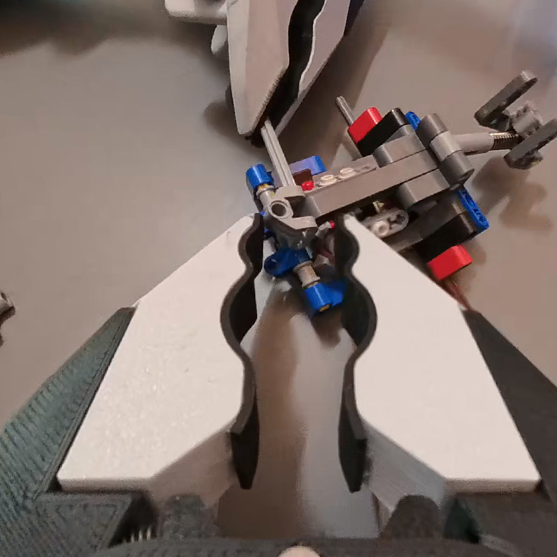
In the actual world, point (349, 59) is how far from point (260, 257)?
(A) 14.5 centimetres
(B) 40.0 centimetres
(C) 24.1 centimetres
(D) 66.4 centimetres
Answer: (A) 14.5 centimetres
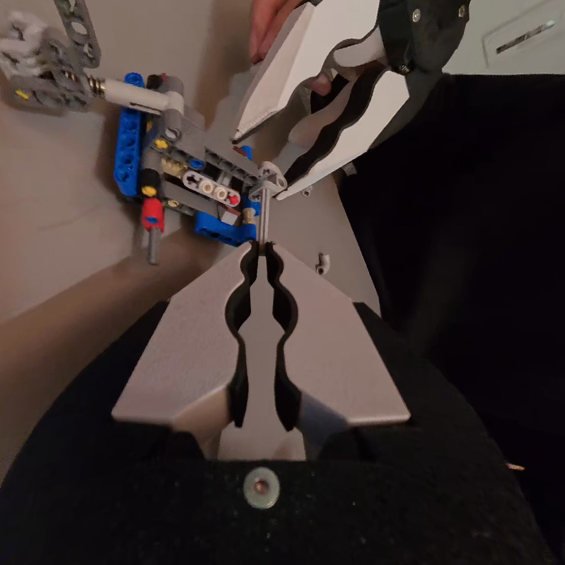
In the actual world, point (548, 443) is how far from point (164, 242)?
(A) 36.2 centimetres
(B) 57.4 centimetres
(C) 144.6 centimetres
(D) 91.1 centimetres
Answer: (A) 36.2 centimetres
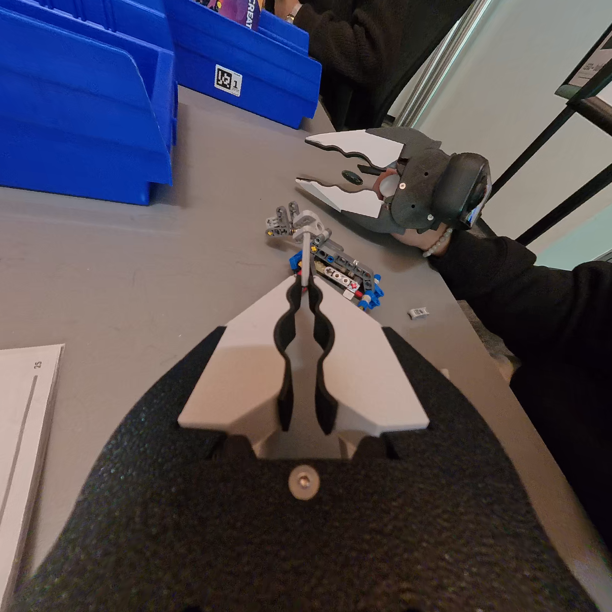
In the actual world, point (545, 171) is how far from point (429, 357)?
(A) 279.6 centimetres
(B) 151.6 centimetres
Answer: (A) 279.6 centimetres
